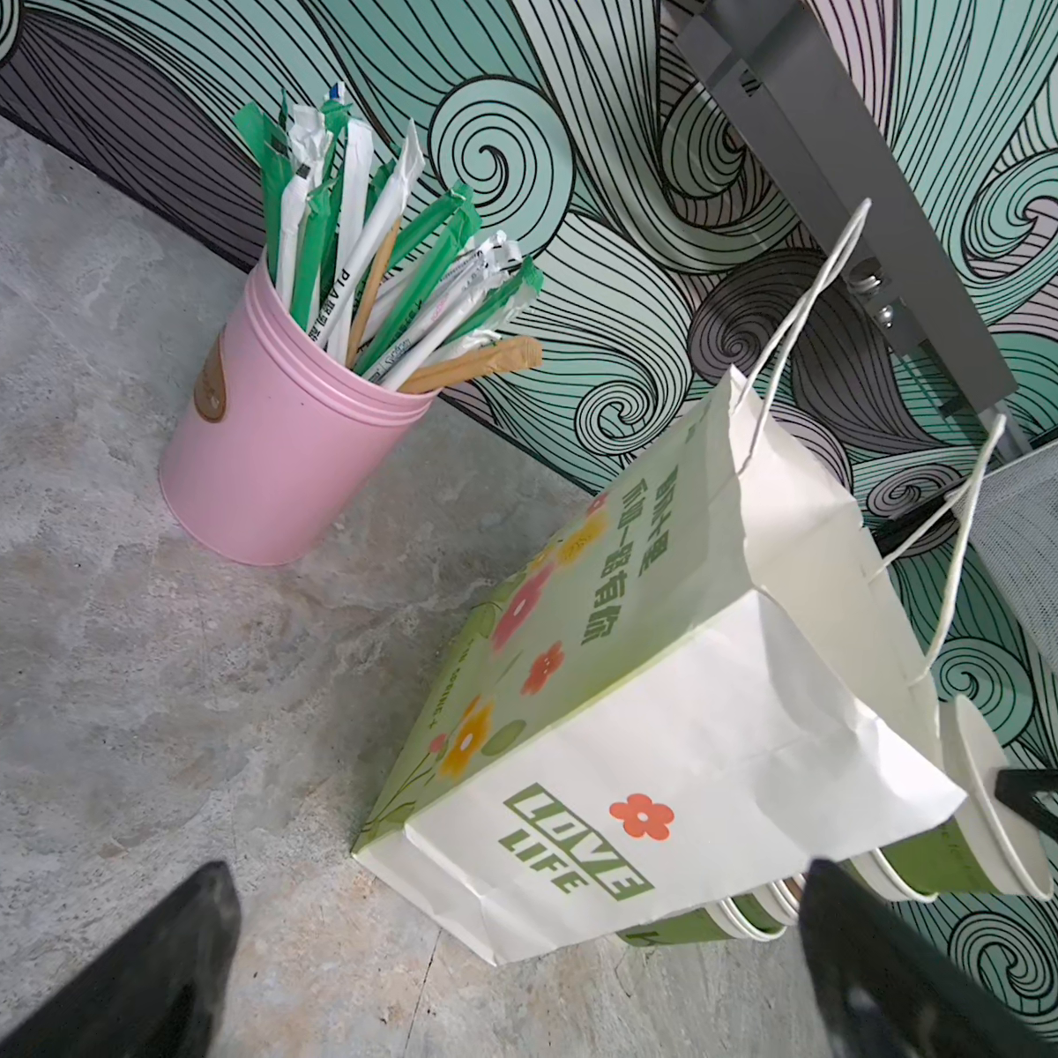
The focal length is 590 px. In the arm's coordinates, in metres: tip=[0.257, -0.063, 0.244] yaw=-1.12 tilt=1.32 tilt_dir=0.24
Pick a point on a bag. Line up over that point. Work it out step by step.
Bag: at (675, 729)
Going straight down, the gripper lands at: (118, 1041)
Offset right in the image ≈ 0.104 m
Offset up in the image ≈ 0.075 m
Image right, in the arm's axes = (cos(yaw), sin(yaw)) = (cos(-1.12), sin(-1.12)) = (0.436, -0.900)
Image up, in the arm's axes = (-sin(yaw), cos(yaw)) = (0.900, 0.436)
Move = offset right × image right + offset up × image up = 0.104 × (0.436, -0.900) + 0.075 × (0.900, 0.436) = (0.113, -0.061) m
New position = tip + move = (0.257, -0.063) + (0.113, -0.061) = (0.370, -0.124) m
Distance to move = √(0.113² + (-0.061)²) = 0.128 m
Already lined up (within 0.02 m)? 0.128 ≥ 0.02, so no
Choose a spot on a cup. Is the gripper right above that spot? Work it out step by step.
Cup: at (287, 431)
Going straight down, the gripper lands at: (118, 1041)
Offset right in the image ≈ -0.043 m (measured in the arm's xy plane; from this camera angle, the point appears right of the landing spot)
Offset up in the image ≈ 0.215 m
Image right, in the arm's axes = (cos(yaw), sin(yaw)) = (cos(-1.12), sin(-1.12)) = (0.436, -0.900)
Image up, in the arm's axes = (-sin(yaw), cos(yaw)) = (0.900, 0.436)
Move = offset right × image right + offset up × image up = -0.043 × (0.436, -0.900) + 0.215 × (0.900, 0.436) = (0.175, 0.132) m
New position = tip + move = (0.257, -0.063) + (0.175, 0.132) = (0.432, 0.069) m
Distance to move = √(0.175² + 0.132²) = 0.219 m
Lined up (within 0.02 m)? 0.219 ≥ 0.02, so no
